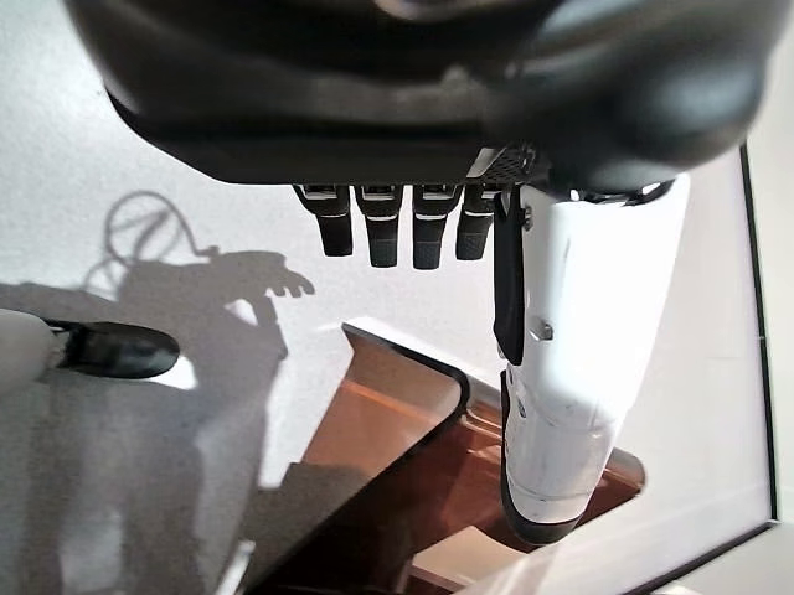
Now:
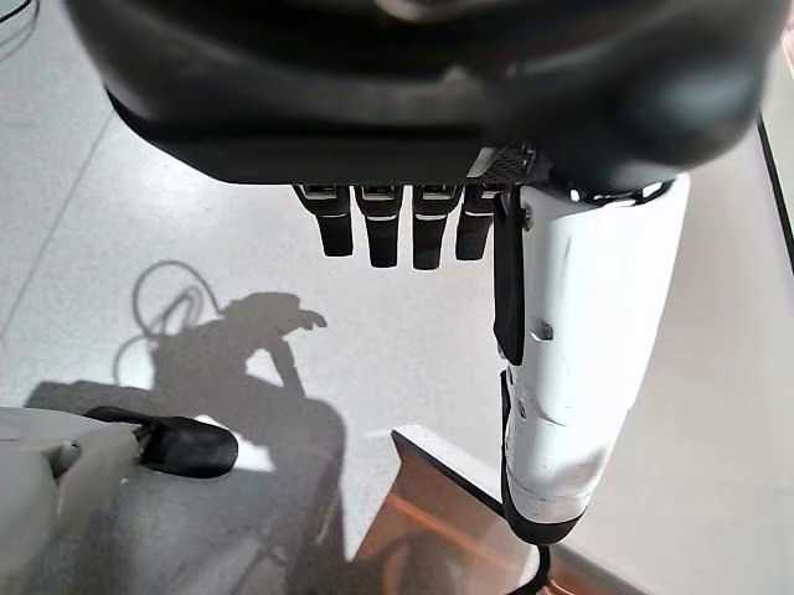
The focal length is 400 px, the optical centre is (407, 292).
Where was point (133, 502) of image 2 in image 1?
[76, 404]
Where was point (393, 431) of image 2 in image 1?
[344, 324]
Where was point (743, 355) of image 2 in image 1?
[685, 237]
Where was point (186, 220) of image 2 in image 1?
[78, 106]
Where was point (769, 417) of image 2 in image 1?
[704, 293]
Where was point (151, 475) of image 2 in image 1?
[91, 378]
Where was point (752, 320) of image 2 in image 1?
[696, 203]
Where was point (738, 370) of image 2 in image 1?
[679, 251]
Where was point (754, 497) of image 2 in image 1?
[685, 363]
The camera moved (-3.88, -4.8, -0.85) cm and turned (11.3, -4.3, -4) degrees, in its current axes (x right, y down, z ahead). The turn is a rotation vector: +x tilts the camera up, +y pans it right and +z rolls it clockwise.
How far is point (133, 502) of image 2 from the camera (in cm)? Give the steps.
Same point in image 1: (76, 404)
Lens distortion: small
Corrected for the turn = (76, 404) rotated by (-11.3, 4.3, 4) degrees = (93, 462)
Parallax in x = 93 - 133 = -40 px
Pixels from centre = 93 - 407 = -314 px
Depth = (focal length * move right - pixels from centre * move ahead) / parallax = (400 * (-3.88) - (-314) * (-0.85)) / (-40) = (-1552 - 266.9) / (-40) = -1818.9 / (-40) = 45.5 cm
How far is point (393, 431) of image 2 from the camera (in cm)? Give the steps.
Same point in image 1: (344, 324)
Lens distortion: small
Corrected for the turn = (344, 324) rotated by (-11.3, 4.3, 4) degrees = (368, 401)
Parallax in y = 401 - 431 = -30 px
Pixels from centre = 401 - 292 = 109 px
Depth = (focal length * move down - pixels from centre * move ahead) / parallax = (400 * (-4.8) - 109 * (-0.85)) / (-30) = (-1920 - (-92.65)) / (-30) = -1827.35 / (-30) = 60.9 cm
